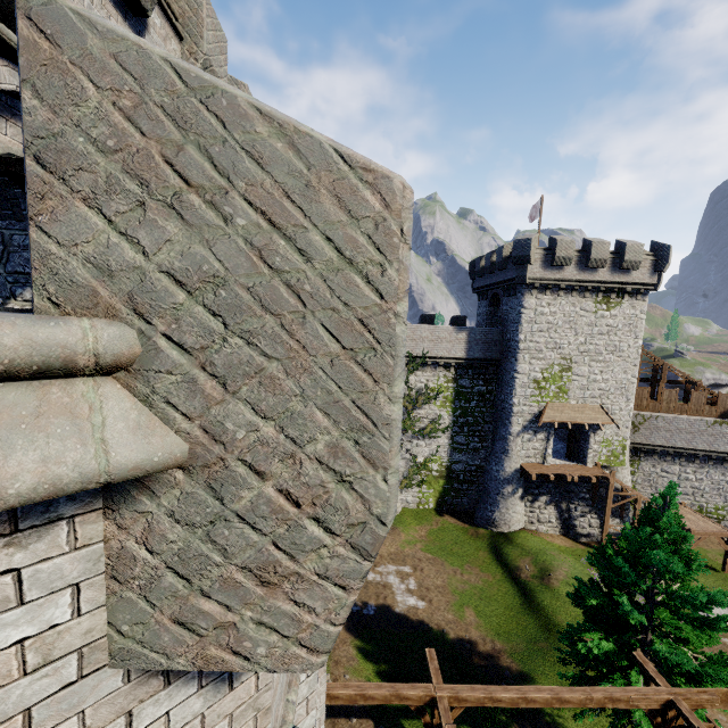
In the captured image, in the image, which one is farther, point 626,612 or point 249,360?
point 626,612

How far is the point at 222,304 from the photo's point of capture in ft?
3.88

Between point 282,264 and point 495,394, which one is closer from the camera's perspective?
point 282,264

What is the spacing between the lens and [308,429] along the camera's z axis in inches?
48.7

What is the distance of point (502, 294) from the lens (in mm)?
30844

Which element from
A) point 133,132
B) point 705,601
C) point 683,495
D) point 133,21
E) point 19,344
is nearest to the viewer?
point 19,344

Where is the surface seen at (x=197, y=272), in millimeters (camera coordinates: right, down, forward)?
(-535, -294, 1168)

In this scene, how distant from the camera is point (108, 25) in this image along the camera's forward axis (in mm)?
1097

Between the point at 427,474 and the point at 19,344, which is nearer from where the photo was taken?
the point at 19,344

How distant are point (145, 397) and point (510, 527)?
32.7m

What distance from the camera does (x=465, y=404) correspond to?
103ft

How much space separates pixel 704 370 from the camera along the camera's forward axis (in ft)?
221

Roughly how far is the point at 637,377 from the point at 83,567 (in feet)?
116

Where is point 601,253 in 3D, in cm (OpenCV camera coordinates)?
(1703, -796, 2614)

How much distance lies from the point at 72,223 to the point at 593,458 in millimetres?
34812

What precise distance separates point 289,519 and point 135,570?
0.57 metres

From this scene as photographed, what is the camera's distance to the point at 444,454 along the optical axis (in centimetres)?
3177

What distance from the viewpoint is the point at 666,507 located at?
481 inches

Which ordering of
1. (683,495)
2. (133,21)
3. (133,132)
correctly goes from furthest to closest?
(683,495) > (133,21) > (133,132)

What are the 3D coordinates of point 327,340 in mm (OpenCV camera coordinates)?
(-122, -77, 1206)

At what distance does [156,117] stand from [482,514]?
1312 inches

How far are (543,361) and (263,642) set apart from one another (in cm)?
3020

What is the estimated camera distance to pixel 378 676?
17250mm
